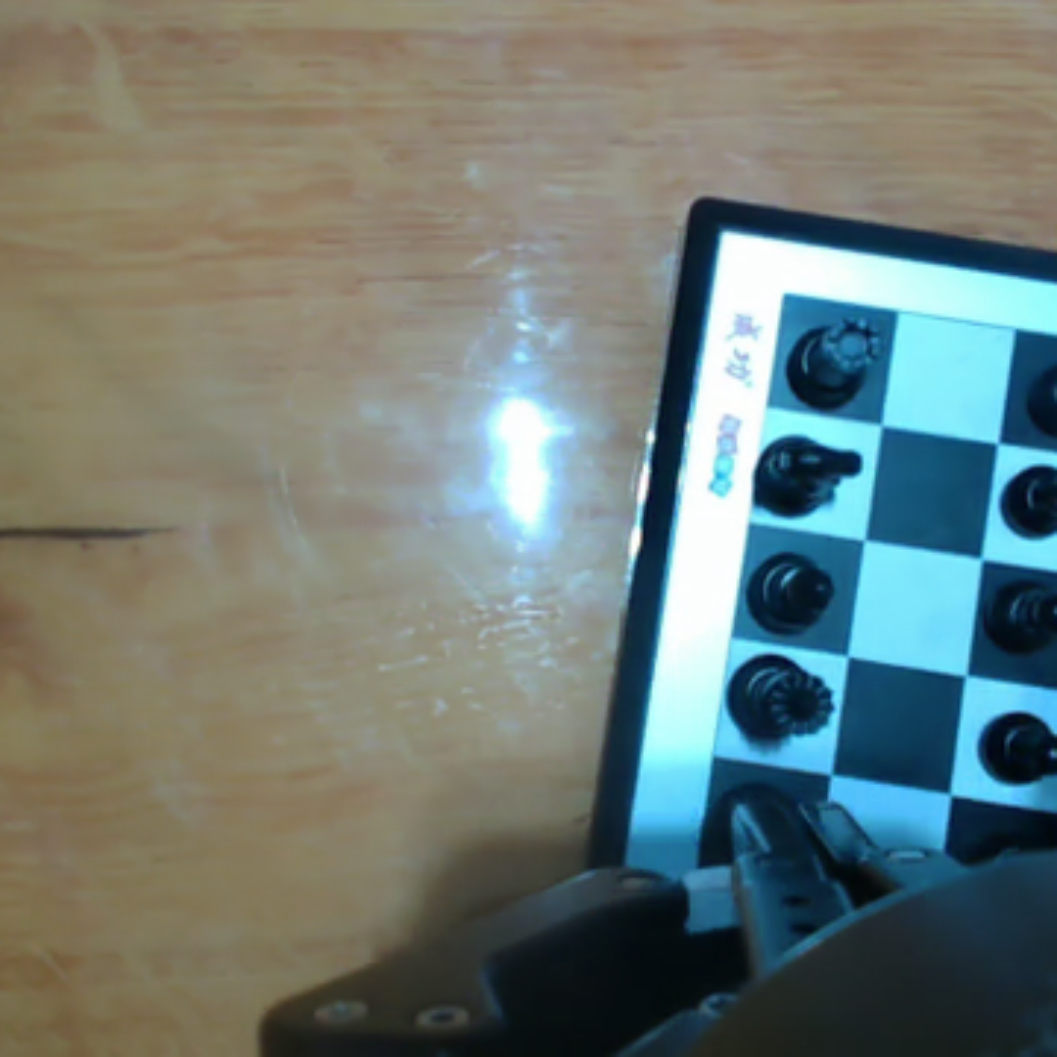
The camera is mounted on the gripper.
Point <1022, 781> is 17 millimetres above the table.
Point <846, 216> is 0 millimetres above the table.
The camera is 264 millimetres above the table.
